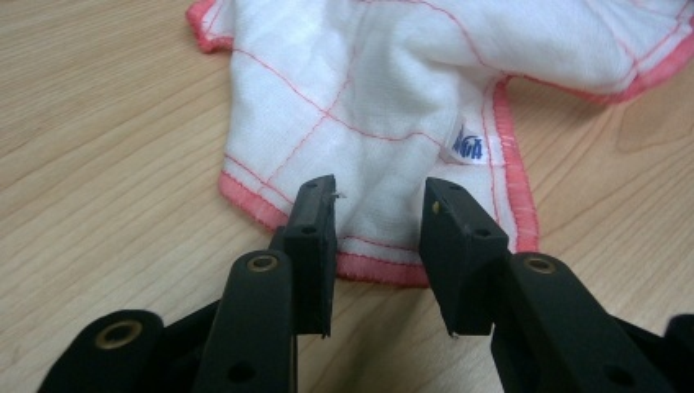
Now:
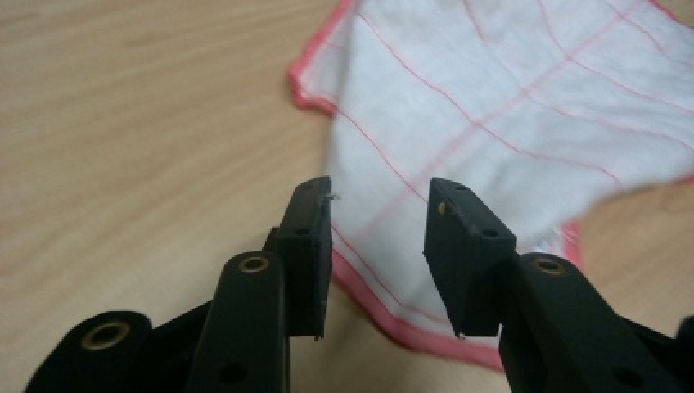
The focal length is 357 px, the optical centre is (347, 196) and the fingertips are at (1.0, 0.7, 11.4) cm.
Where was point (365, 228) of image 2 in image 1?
[284, 163]
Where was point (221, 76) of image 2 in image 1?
[112, 26]
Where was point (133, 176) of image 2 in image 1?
out of view
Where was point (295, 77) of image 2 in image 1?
[197, 18]
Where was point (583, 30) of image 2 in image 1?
out of view
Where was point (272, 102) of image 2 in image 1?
[172, 54]
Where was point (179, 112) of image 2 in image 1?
[58, 72]
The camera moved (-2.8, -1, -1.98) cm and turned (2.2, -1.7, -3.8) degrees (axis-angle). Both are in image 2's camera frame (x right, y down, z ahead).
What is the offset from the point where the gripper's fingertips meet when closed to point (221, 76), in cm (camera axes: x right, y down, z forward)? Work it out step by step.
Match in image 1: (112, 26)
Lens distortion: small
With the camera's turn undone = (112, 26) rotated by (-2.2, 1.7, 3.8) degrees = (142, 31)
Shift in x = 142 - 221 = -79 px
Pixels from centre = 142 - 347 = -205 px
Depth = (focal length × move right - pixels from centre × move ahead) / shift = (357 × (-2.8) - (-205) × (-1.98)) / (-79) = (-999.6 - 405.9) / (-79) = -1405.5 / (-79) = 17.8 cm
Right of the camera = (x - centre x) × depth / focal length = (221 - 347) × 17.8 / 357 = -6.3 cm
Down from the camera = (y - centre y) × depth / focal length = (76 - 196) × 17.8 / 357 = -6.0 cm
Offset = (right, down, depth) - fingertips = (-6.3, -6.0, 17.8) - (1.0, 0.7, 11.4) = (-7.3, -6.7, 6.4) cm
Would the fingertips close on that exact spot? no
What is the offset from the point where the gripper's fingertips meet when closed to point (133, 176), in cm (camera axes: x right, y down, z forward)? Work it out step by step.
Match in image 1: out of view, so can't triangulate
Depth ≈ 14.9 cm
Right of the camera = (x - centre x) × depth / focal length = (133 - 347) × 14.9 / 357 = -8.9 cm
Down from the camera = (y - centre y) × depth / focal length = (176 - 196) × 14.9 / 357 = -0.8 cm
Offset = (right, down, depth) - fingertips = (-8.9, -0.8, 14.9) - (1.0, 0.7, 11.4) = (-9.9, -1.5, 3.5) cm
Would the fingertips close on that exact spot? no
